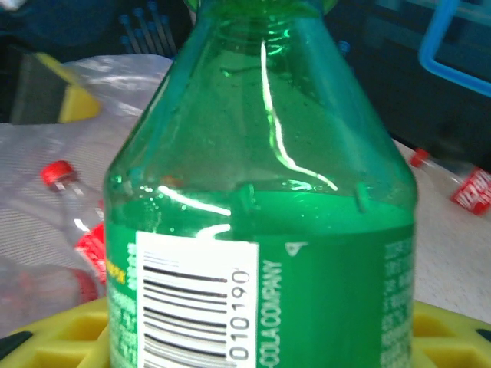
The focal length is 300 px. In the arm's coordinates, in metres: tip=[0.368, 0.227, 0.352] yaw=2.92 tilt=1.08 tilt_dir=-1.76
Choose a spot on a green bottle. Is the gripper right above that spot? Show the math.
Green bottle: at (261, 231)
Where the gripper would land: (251, 298)
Error right in the picture ≈ 0.005 m
Error up in the picture ≈ -0.006 m (measured in the arm's xy plane; from this camera angle, the point appears above the landing spot)
Picture right, in the arm's axes = (cos(yaw), sin(yaw)) = (cos(2.92), sin(2.92)) = (-0.976, 0.220)
Picture up, in the arm's axes = (-sin(yaw), cos(yaw)) = (-0.220, -0.976)
Move = error right × picture right + error up × picture up = 0.005 × (-0.976, 0.220) + (-0.006) × (-0.220, -0.976) = (-0.004, 0.007) m
New position = tip + move = (0.368, 0.227) + (-0.004, 0.007) = (0.364, 0.234) m
Length of the move = √((-0.004)² + 0.007²) = 0.008 m
Lined up (within 0.02 m)? 0.008 < 0.02, so yes
